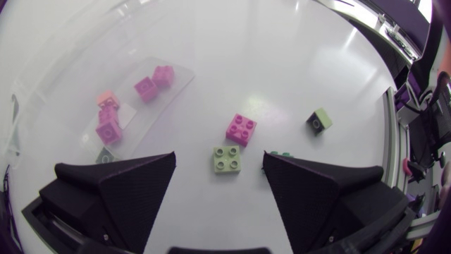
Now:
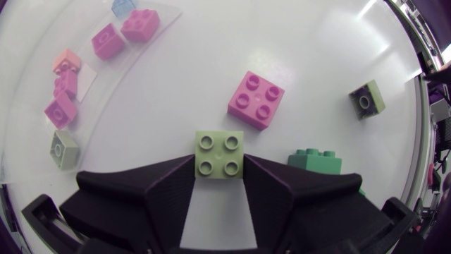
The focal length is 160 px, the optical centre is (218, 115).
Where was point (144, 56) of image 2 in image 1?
[173, 103]
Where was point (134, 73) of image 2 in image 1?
[167, 113]
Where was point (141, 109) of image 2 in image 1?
[174, 135]
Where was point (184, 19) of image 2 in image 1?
[197, 80]
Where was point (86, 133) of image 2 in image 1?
[129, 150]
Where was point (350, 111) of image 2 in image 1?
[307, 131]
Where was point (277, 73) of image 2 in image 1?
[255, 114]
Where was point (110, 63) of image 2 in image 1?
[147, 105]
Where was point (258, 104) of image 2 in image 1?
[242, 130]
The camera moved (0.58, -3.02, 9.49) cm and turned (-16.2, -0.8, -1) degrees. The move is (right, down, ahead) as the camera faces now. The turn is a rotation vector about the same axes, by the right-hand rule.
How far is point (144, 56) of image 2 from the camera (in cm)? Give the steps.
Match in image 1: (173, 103)
Lens distortion: too large to triangulate
Depth by eye ≈ 14.2 cm
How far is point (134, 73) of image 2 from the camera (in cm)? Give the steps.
Match in image 1: (167, 113)
Lens distortion: too large to triangulate
Depth by eye ≈ 13.8 cm
